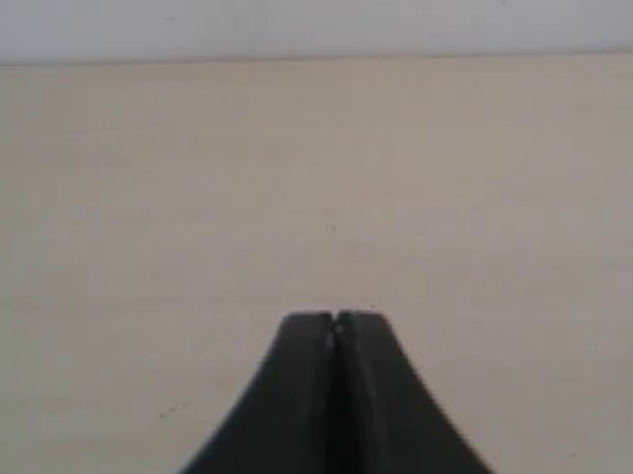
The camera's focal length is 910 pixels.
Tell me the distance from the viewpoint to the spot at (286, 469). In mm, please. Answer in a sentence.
It's 81 mm away.

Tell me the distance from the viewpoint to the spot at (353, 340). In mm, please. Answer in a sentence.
It's 108 mm away.

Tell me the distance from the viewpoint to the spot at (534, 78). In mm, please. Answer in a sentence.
It's 654 mm away.

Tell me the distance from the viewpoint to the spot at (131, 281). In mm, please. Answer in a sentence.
It's 450 mm away.

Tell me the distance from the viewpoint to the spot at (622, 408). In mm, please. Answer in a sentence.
It's 386 mm away.

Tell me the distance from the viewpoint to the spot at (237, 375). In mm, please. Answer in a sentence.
It's 398 mm away.

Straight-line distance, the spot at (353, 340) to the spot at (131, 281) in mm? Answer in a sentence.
I get 355 mm.

